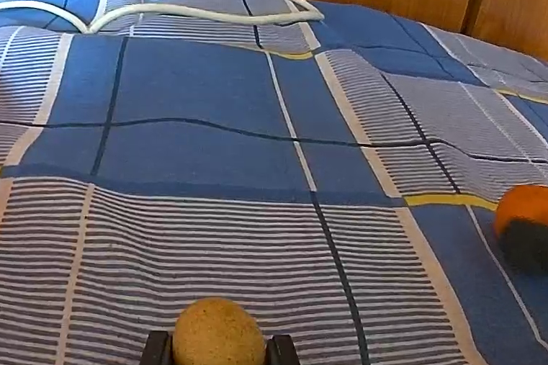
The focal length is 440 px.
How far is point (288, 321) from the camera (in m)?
0.137
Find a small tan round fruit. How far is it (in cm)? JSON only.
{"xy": [219, 345], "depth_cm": 10.6}
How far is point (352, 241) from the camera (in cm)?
16.9
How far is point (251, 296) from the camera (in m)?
0.143
